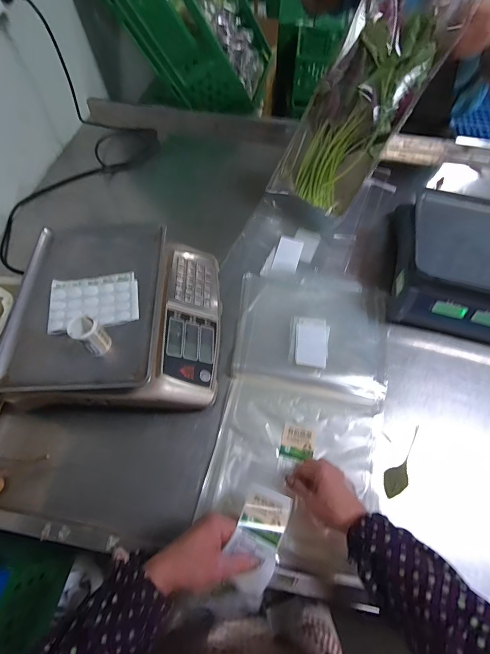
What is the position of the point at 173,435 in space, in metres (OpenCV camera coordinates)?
(-0.125, 0.189, 0.575)

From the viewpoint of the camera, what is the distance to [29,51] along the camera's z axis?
2.455 feet

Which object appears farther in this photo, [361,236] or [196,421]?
[361,236]

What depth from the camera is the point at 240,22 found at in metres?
1.086

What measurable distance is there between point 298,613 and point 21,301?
0.669 metres

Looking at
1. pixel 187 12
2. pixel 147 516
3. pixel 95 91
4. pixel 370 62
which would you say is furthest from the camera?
pixel 95 91

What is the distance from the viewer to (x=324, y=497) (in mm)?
440

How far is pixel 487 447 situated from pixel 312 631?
42.0 cm

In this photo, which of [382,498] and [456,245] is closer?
[382,498]

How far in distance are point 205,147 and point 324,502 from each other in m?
1.031

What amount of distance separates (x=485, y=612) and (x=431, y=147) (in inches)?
41.68

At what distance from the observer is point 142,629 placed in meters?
0.348

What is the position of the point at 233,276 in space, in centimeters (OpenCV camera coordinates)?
(-2.5, -11.2, 72.9)

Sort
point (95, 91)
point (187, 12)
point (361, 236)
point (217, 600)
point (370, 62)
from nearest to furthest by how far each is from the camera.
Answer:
1. point (217, 600)
2. point (370, 62)
3. point (361, 236)
4. point (187, 12)
5. point (95, 91)

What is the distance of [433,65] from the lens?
56.9cm

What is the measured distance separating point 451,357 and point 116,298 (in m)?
0.643

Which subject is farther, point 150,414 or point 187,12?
point 187,12

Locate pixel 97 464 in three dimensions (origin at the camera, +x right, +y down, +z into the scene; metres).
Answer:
(-0.252, 0.234, 0.561)

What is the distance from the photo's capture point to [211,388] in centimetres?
56.9

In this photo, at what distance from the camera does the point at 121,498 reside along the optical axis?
0.528 meters

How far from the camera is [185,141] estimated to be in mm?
1007

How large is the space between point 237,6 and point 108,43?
439mm

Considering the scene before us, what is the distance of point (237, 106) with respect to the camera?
1.032m
